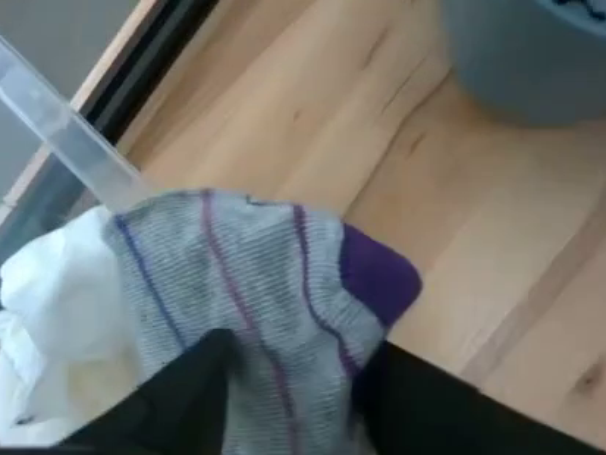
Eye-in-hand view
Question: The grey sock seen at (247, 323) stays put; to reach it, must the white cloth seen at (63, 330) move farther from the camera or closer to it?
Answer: closer

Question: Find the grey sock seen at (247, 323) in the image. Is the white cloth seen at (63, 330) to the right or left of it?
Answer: left

